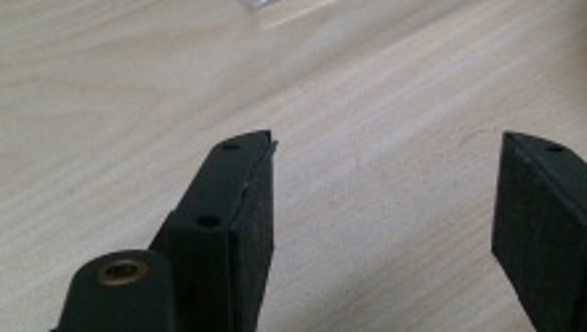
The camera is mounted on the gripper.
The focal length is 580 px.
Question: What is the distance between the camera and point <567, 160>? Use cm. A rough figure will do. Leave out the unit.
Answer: 9

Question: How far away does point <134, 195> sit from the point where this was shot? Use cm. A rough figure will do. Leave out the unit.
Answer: 15

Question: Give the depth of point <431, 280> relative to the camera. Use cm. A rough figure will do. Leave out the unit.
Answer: 13

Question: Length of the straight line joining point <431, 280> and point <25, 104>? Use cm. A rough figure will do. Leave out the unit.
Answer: 12

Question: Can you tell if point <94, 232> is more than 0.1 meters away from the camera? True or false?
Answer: True

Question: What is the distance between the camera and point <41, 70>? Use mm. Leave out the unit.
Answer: 169

